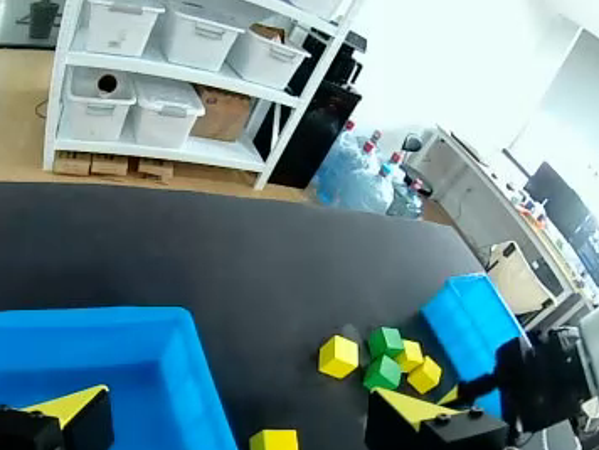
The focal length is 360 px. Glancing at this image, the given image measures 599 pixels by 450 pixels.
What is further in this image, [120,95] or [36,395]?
[120,95]

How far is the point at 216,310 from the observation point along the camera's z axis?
33.7 centimetres

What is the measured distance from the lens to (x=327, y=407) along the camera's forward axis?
317mm

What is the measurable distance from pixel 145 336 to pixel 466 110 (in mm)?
3474

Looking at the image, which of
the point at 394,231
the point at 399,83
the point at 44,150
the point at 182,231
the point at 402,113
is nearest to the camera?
the point at 182,231

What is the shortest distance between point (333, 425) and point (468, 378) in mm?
260

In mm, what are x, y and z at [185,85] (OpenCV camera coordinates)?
(-519, -688, 1558)

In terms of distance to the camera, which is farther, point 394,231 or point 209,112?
point 209,112

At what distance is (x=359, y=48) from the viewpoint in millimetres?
1712

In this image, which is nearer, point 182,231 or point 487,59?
point 182,231

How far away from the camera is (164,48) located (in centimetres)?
126.7

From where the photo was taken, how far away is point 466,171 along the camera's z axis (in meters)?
3.109

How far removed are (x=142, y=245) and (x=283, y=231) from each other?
0.669ft

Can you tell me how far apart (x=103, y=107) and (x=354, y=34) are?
4.449ft

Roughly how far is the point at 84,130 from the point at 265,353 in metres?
1.357

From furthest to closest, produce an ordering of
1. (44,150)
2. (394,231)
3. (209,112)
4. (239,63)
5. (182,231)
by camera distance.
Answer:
(209,112)
(239,63)
(44,150)
(394,231)
(182,231)

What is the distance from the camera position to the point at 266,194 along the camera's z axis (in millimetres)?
1887

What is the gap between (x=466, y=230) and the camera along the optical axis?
10.272ft

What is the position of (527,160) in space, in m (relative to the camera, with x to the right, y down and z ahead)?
(2.591, -0.773, 3.354)

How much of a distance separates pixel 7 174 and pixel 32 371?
1413mm

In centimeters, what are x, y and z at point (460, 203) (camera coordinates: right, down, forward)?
(156.6, -24.0, 319.3)

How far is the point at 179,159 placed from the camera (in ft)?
5.101

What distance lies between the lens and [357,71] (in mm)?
1800
